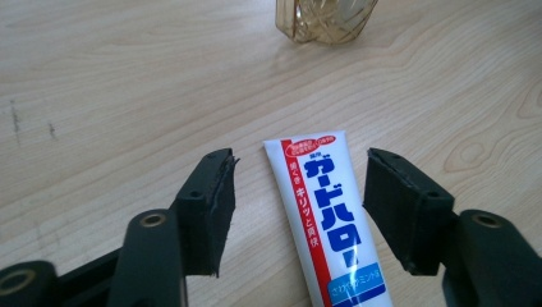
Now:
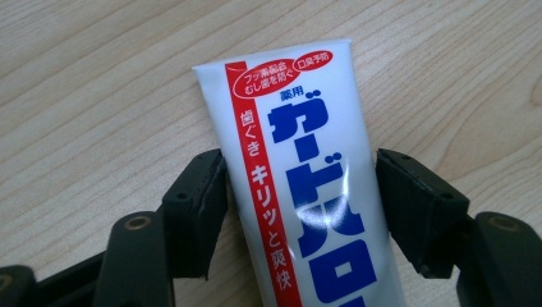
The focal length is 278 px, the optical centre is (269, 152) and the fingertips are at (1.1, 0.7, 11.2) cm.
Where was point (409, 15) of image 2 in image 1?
[375, 122]
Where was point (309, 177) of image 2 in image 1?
[325, 194]
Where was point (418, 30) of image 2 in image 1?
[380, 129]
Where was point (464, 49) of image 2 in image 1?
[406, 140]
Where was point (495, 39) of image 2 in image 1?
[421, 136]
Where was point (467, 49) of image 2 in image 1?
[407, 141]
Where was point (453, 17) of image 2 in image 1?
[398, 124]
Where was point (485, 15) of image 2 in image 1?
[415, 124]
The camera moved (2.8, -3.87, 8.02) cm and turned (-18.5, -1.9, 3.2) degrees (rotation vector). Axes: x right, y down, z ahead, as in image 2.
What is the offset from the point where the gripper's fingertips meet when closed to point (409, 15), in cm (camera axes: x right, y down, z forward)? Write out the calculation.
Same point in image 1: (375, 122)
Lens distortion: small
Without the rotation = (375, 122) rotated by (18.5, 1.9, -3.2) degrees = (392, 16)
Disparity in x = 392 − 409 = -17 px
Pixels from centre = 392 − 269 = 123 px
Depth = (focal length × move right − pixels from centre × move ahead) ÷ disparity = (278 × 2.8 − 123 × 8.02) ÷ (-17) = (778.4 − 986.46) ÷ (-17) = -208.06 ÷ (-17) = 12.2 cm
Right of the camera = (x − centre x) × depth ÷ focal length = (409 − 269) × 12.2 ÷ 278 = 6.1 cm
Down from the camera = (y − centre y) × depth ÷ focal length = (15 − 152) × 12.2 ÷ 278 = -6.0 cm
From the fingertips = (right, down, depth) − fingertips = (6.1, -6.0, 12.2) − (1.1, 0.7, 11.2) = (5.0, -6.7, 1.0) cm
Between the fingers? no
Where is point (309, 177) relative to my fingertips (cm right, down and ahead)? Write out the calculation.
Same point in image 1: (325, 194)
Lens distortion: small
Without the rotation = (325, 194) rotated by (18.5, 1.9, -3.2) degrees = (335, 100)
Disparity in y = 100 − 177 = -77 px
Pixels from centre = 100 − 152 = -52 px
Depth = (focal length × move down − pixels from centre × move ahead) ÷ disparity = (278 × (-3.87) − (-52) × 8.02) ÷ (-77) = (-1075.86 − (-417.04)) ÷ (-77) = -658.82 ÷ (-77) = 8.6 cm
Right of the camera = (x − centre x) × depth ÷ focal length = (309 − 269) × 8.6 ÷ 278 = 1.2 cm
Down from the camera = (y − centre y) × depth ÷ focal length = (177 − 152) × 8.6 ÷ 278 = 0.8 cm
From the fingertips = (right, down, depth) − fingertips = (1.2, 0.8, 8.6) − (1.1, 0.7, 11.2) = (0.1, 0.1, -2.6) cm
Between the fingers? maybe
